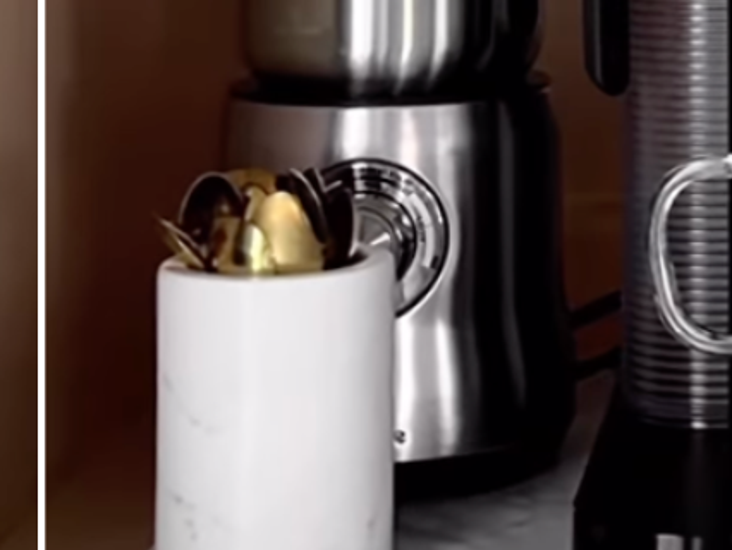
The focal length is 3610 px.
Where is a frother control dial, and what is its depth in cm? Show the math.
Location: (399, 224)
Edge pixels: (372, 160), (428, 293)
Size in the image = √((428 − 372)² + (293 − 160)²) = 144 px
True size ≈ 4.6 cm
Distance = focal length × true size ÷ size in the image = 3610 × 4.6 ÷ 144 = 115.3 cm
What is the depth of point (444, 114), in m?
1.149
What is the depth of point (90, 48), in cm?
120.3
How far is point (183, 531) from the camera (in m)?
1.037
